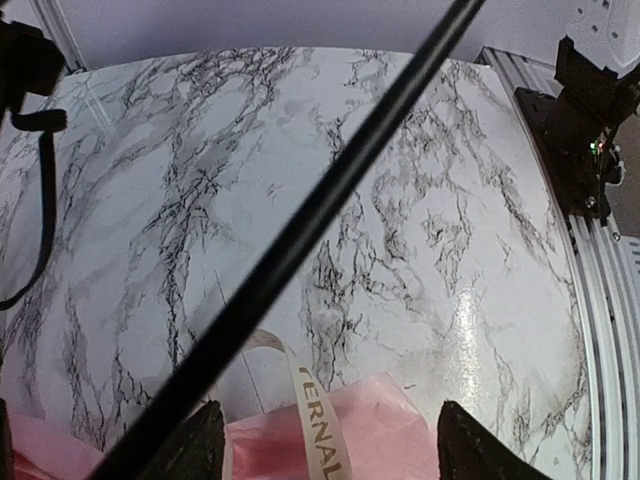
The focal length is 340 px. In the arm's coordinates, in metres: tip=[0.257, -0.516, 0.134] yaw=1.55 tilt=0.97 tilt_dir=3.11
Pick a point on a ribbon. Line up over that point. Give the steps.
Ribbon: at (316, 440)
Spot straight below the gripper: (328, 424)
Error right in the picture ≈ -0.005 m
Error up in the picture ≈ -0.007 m
Picture right, in the arm's axes = (cos(yaw), sin(yaw)) = (cos(1.55), sin(1.55)) = (0.021, 1.000)
Picture up, in the arm's axes = (-sin(yaw), cos(yaw)) = (-1.000, 0.021)
Move = error right · picture right + error up · picture up = -0.005 · (0.021, 1.000) + (-0.007) · (-1.000, 0.021) = (0.007, -0.005) m
Goal = tip + move = (0.257, -0.516) + (0.007, -0.005) = (0.264, -0.521) m
Length of the move = √(0.007² + (-0.005)²) = 0.009 m
Already lined up (within 0.02 m)? 0.009 < 0.02, so yes
